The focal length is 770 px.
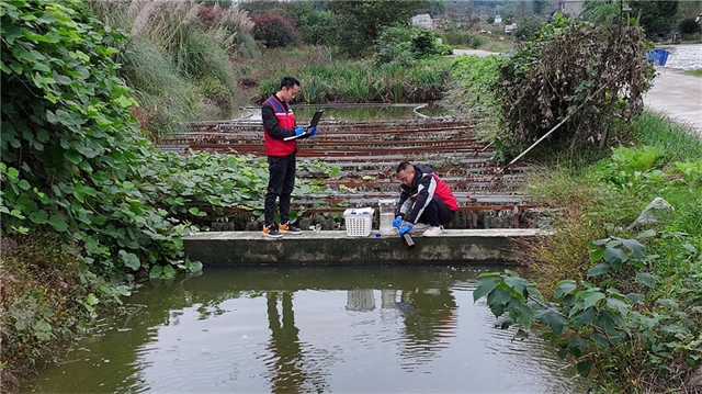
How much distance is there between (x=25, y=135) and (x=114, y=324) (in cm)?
162

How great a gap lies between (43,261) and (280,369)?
2.14 m

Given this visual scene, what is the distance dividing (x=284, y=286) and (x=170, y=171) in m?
2.08

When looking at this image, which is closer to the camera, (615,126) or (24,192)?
(24,192)

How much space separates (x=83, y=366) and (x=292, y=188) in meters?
3.03

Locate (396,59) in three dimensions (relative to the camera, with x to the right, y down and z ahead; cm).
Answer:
(159, -480, 2681)

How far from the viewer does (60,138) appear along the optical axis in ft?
20.0

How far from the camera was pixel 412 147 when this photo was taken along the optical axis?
11914mm

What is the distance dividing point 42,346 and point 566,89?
23.1ft

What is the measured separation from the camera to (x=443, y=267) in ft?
24.4

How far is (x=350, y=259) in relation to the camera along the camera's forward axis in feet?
24.7

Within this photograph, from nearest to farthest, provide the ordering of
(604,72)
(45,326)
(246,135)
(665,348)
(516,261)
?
(665,348) → (45,326) → (516,261) → (604,72) → (246,135)

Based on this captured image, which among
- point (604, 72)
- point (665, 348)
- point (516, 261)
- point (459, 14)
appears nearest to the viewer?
point (665, 348)

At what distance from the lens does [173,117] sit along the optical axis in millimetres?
13016

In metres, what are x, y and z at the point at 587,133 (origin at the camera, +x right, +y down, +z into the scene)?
(2.97, -0.80, 9.63)

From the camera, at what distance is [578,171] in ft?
29.5

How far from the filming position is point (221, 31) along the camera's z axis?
19.7 metres

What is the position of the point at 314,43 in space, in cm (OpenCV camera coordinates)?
(-187, -780, 3891)

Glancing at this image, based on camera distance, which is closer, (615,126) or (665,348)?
(665,348)

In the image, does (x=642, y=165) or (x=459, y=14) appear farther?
(x=459, y=14)

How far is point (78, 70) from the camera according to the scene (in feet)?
20.8

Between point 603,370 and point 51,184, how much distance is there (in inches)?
173

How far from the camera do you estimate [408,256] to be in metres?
7.49
